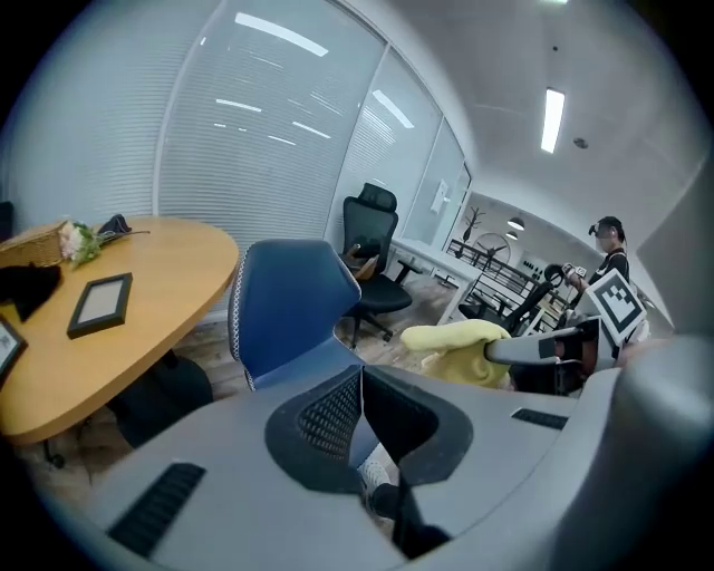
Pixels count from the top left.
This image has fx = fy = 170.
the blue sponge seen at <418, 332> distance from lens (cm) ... Blue sponge not visible.
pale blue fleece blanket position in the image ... Not found.
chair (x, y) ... <288, 313>
